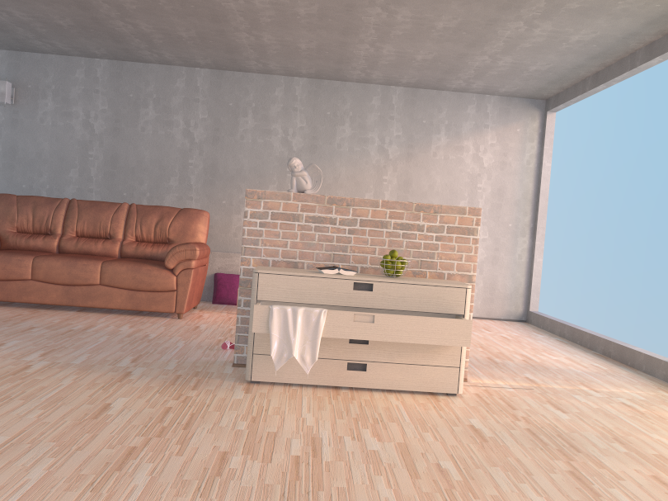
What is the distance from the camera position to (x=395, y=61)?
22.5 ft

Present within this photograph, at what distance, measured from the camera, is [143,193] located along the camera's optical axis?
792 centimetres

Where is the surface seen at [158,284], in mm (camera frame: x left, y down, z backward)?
(1473, 286, -6204)

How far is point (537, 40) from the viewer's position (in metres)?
5.75

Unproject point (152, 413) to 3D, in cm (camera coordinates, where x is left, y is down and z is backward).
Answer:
(79, 71, -319)

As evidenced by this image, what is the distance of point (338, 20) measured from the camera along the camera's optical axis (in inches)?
224

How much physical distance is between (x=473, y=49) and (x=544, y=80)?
1249 millimetres

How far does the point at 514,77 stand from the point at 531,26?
1.72 metres

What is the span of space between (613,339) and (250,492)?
443 centimetres

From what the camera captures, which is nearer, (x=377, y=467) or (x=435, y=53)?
(x=377, y=467)

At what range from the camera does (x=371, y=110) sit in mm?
7979

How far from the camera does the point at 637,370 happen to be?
5.31 metres

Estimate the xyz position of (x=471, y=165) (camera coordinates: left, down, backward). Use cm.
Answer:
(-151, -94, -804)

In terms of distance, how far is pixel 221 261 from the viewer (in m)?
7.80

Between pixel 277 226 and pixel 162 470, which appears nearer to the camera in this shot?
pixel 162 470

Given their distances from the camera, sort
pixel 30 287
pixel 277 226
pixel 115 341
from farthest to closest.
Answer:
pixel 30 287 → pixel 115 341 → pixel 277 226

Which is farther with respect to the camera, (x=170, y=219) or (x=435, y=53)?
(x=170, y=219)

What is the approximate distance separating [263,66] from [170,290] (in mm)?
2670

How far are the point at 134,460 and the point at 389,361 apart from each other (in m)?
1.71

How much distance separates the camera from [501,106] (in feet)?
26.3

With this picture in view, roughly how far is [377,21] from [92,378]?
3.41 m

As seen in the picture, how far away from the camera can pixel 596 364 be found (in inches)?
215

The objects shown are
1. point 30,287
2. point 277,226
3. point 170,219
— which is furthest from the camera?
point 170,219
